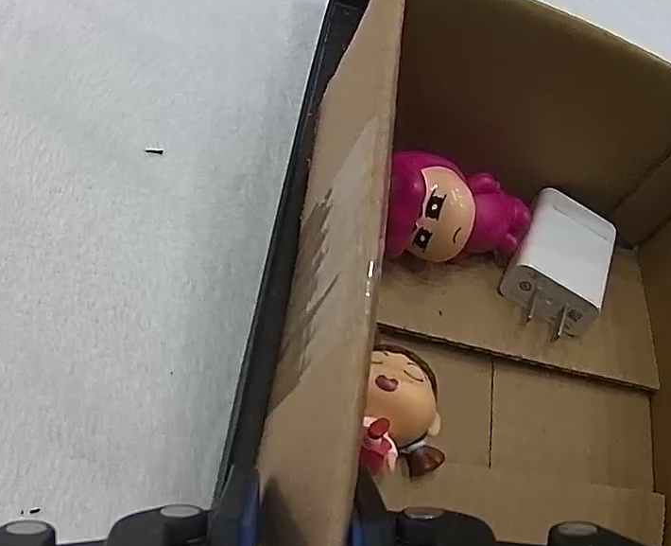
Input: Could you figure out which of the white charger at 562,263 and the brown-haired doll at 402,400 is farther away?
A: the white charger B: the brown-haired doll
Output: A
Input: What's the depth of the pink doll at 444,216 in this frame?
A: 74.8 cm B: 41.8 cm C: 133.7 cm D: 23.4 cm
Output: D
Input: Next, the distance between point 498,224 and point 226,62.
A: 22.3 cm B: 14.2 cm
Output: B
Input: Estimate the camera's range to point 437,491.
A: 21.3 cm B: 11.4 cm
Output: A
Input: Looking at this photo, what's the depth of point 630,58?
A: 21.9 cm B: 41.0 cm C: 11.7 cm D: 76.8 cm
Output: A
Input: Taking point 522,516 as the reference, how far behind it is point 498,224 in depth?
A: 3.6 cm B: 7.7 cm
Output: A
Input: Depth to point 226,62, please.
A: 19.8 cm B: 12.8 cm C: 30.5 cm D: 8.3 cm
Output: C
